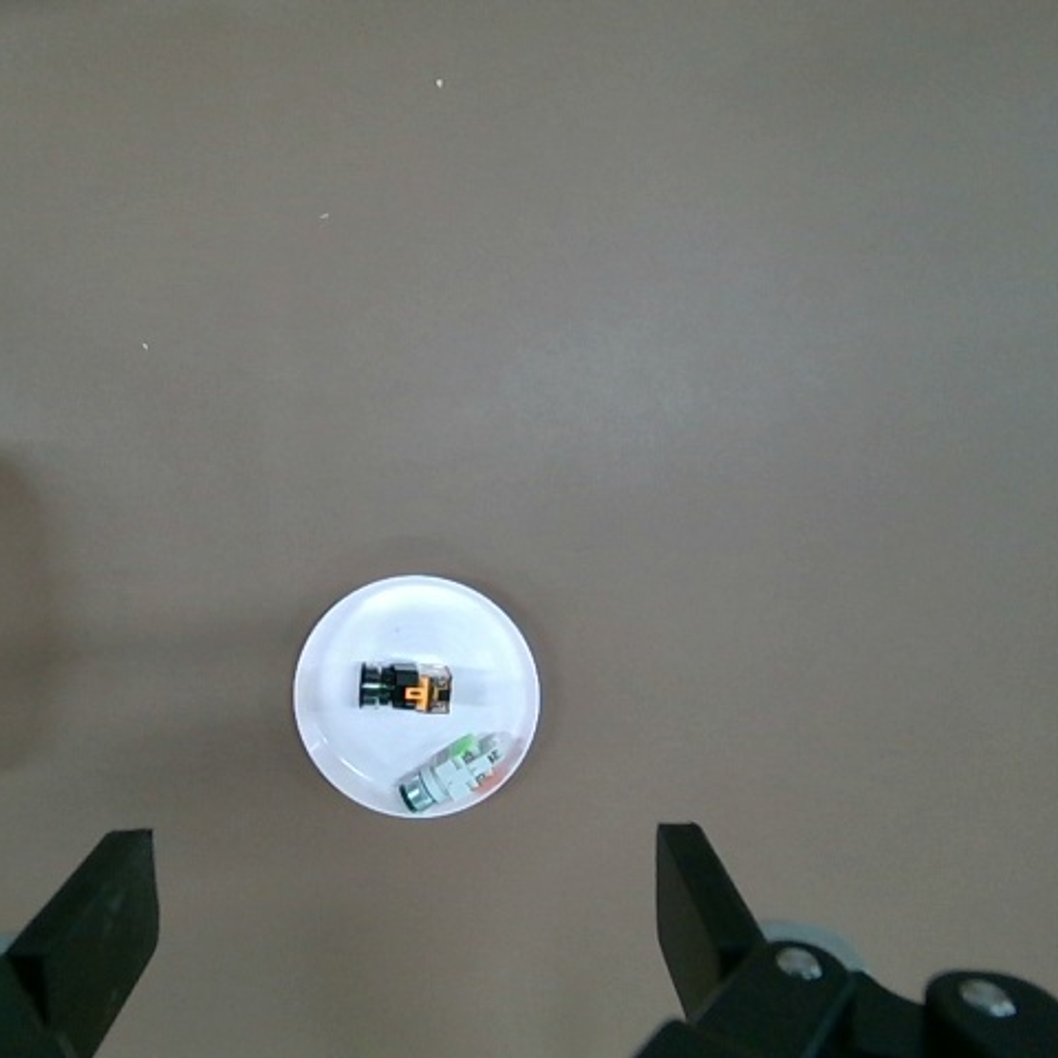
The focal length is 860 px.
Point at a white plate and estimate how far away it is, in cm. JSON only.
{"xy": [349, 739], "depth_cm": 65.7}
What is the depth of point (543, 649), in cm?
65.4
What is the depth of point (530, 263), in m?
0.64
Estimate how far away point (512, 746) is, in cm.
64.5
